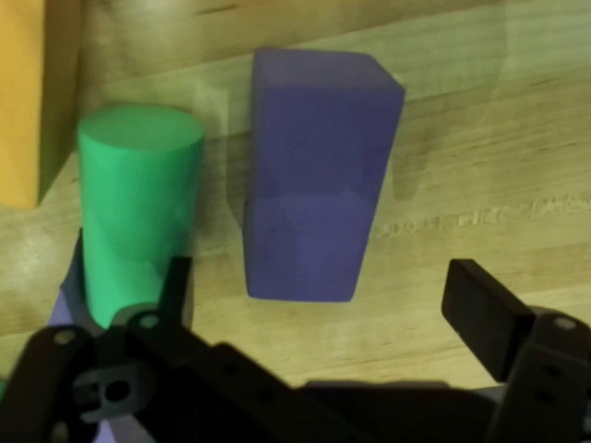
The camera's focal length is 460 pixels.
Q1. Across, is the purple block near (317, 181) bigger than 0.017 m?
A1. Yes

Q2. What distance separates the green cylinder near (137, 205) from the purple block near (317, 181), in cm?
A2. Around 5.2 cm.

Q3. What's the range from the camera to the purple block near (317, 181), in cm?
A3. Close to 12.8 cm.

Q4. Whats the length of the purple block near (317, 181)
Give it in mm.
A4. It comes to about 79 mm.

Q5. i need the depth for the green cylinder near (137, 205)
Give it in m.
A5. Depth: 0.135 m.

